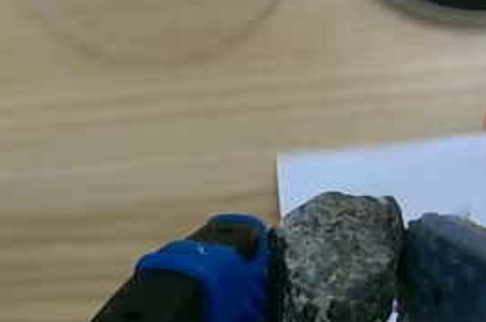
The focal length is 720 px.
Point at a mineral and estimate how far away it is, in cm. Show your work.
Location: (334, 282)
Endpoints: (272, 280), (395, 288)
Apparent size = √((395 − 272)² + (288 − 280)²) = 123 px
Physical size ≈ 2.2 cm
Depth = focal length × physical size / apparent size = 720 × 2.2 / 123 = 12.9 cm
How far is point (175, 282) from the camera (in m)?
0.113
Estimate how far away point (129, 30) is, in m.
0.203
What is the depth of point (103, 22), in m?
0.203
